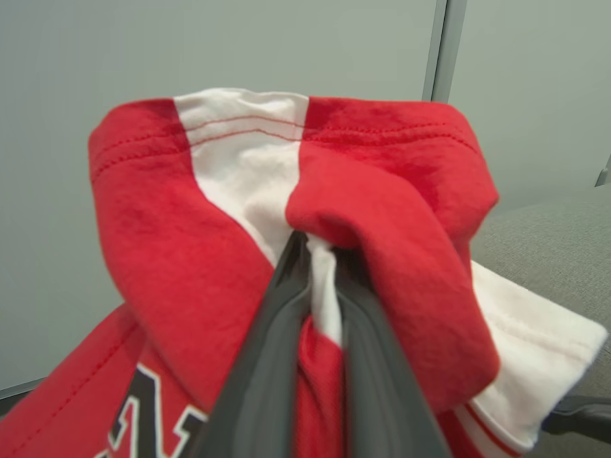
estimated 3D distance, the surface at (501, 46) to the surface at (236, 175):
84.7 centimeters
the surface at (607, 201) compared to the surface at (289, 162), nearer:
The surface at (289, 162)
the surface at (558, 369) distance to camera:
9.6 centimeters
